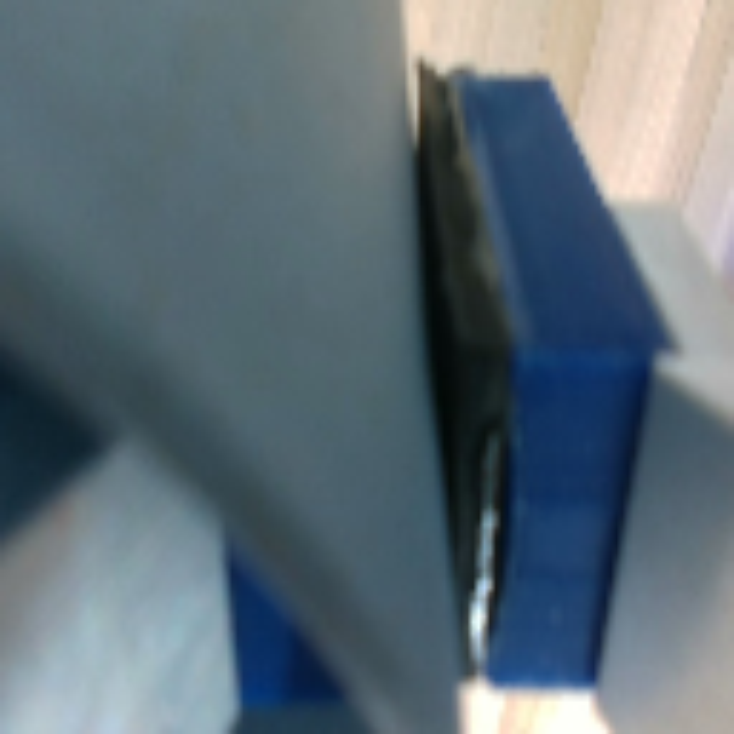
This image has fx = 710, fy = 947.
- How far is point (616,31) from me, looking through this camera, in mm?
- 394 millimeters
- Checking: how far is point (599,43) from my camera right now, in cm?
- 39.4 centimeters
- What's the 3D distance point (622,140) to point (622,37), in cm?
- 4.6 centimeters
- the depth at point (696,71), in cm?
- 41.8 centimeters
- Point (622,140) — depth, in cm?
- 42.3 centimeters
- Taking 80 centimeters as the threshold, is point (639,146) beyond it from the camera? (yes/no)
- no
